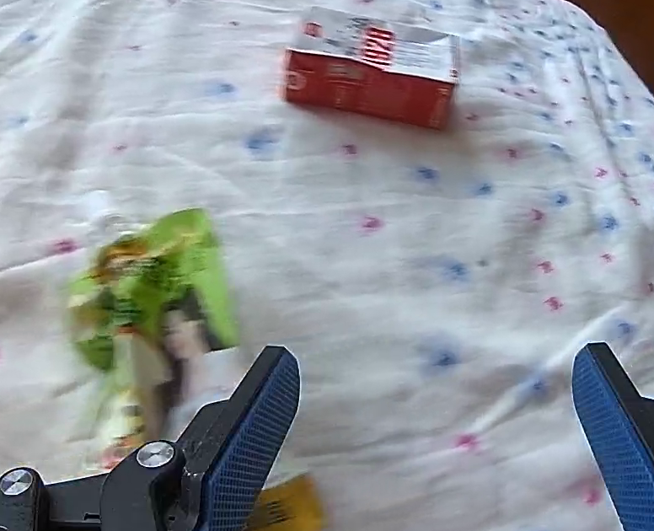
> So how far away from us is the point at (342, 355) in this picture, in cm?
About 18.4 centimetres
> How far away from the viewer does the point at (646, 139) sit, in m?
About 0.276 metres
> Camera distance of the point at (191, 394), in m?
About 0.141 metres
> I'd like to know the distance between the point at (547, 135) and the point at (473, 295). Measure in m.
About 0.118 metres
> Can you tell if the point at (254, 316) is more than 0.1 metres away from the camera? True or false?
True
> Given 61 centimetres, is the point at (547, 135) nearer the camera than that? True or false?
True
